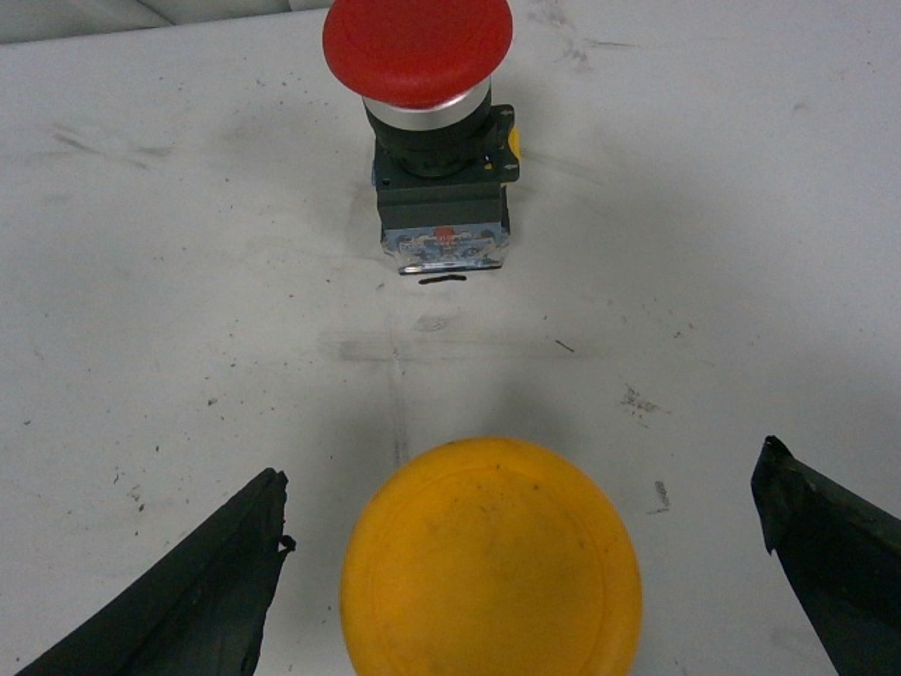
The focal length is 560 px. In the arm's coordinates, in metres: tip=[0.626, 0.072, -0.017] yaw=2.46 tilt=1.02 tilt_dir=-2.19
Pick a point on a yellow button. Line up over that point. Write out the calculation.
Yellow button: pixel (492, 556)
Where the gripper would land: (495, 470)
Gap right in the image ~ 0.000 m
Gap up in the image ~ -0.018 m
Image right, in the arm's axes = (cos(yaw), sin(yaw)) = (cos(2.46), sin(2.46)) = (-0.777, 0.630)
Image up, in the arm's axes = (-sin(yaw), cos(yaw)) = (-0.630, -0.777)
Move = gap right * image right + gap up * image up = 0.000 * (-0.777, 0.630) + (-0.018) * (-0.630, -0.777) = (0.011, 0.014) m
Goal = tip + move = (0.626, 0.072) + (0.011, 0.014) = (0.637, 0.086) m
Length of the move = sqrt(0.011**2 + 0.014**2) = 0.018 m
Already lined up (within 0.02 m)? 0.018 < 0.02, so yes
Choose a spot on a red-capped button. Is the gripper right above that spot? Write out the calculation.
Red-capped button: pixel (417, 44)
Where the gripper would land: (495, 470)
Gap right in the image ~ -0.012 m
Gap up in the image ~ 0.075 m
Image right, in the arm's axes = (cos(yaw), sin(yaw)) = (cos(2.46), sin(2.46)) = (-0.777, 0.630)
Image up, in the arm's axes = (-sin(yaw), cos(yaw)) = (-0.630, -0.777)
Move = gap right * image right + gap up * image up = -0.012 * (-0.777, 0.630) + 0.075 * (-0.630, -0.777) = (-0.038, -0.066) m
Goal = tip + move = (0.626, 0.072) + (-0.038, -0.066) = (0.588, 0.006) m
Length of the move = sqrt((-0.038)**2 + (-0.066)**2) = 0.076 m
Lined up (within 0.02 m)? 0.076 >= 0.02, so no
